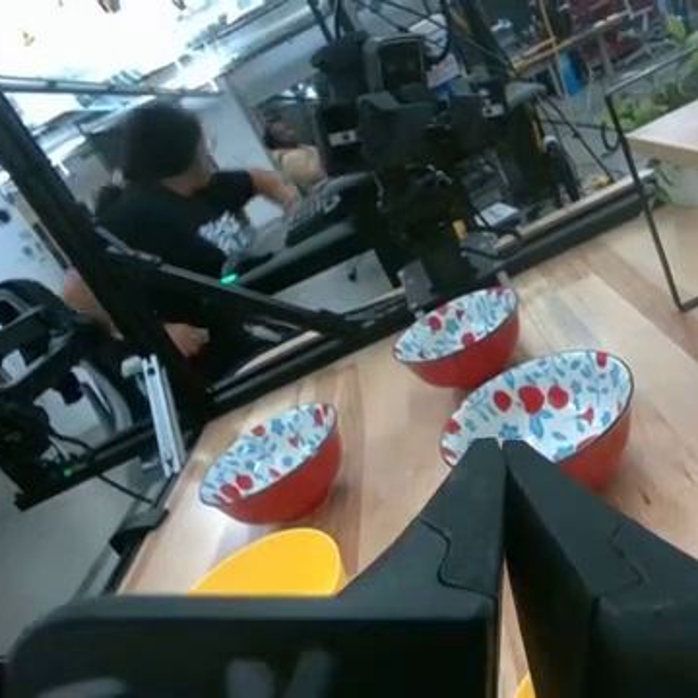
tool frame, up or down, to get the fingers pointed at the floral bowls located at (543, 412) down
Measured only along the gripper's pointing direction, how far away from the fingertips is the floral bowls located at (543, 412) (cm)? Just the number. 28
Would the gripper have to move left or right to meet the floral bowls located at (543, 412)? right
